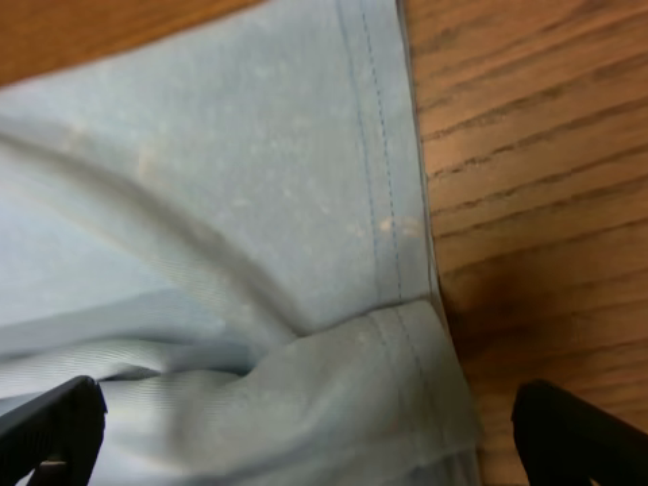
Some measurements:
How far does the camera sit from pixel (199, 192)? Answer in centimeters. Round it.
15 centimeters
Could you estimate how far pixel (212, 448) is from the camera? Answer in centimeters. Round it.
13 centimeters
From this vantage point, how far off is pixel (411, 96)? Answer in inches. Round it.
5 inches
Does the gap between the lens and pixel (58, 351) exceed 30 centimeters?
Nope
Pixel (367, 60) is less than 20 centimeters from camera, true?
Yep
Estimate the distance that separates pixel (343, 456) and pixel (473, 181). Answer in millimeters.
88 millimeters
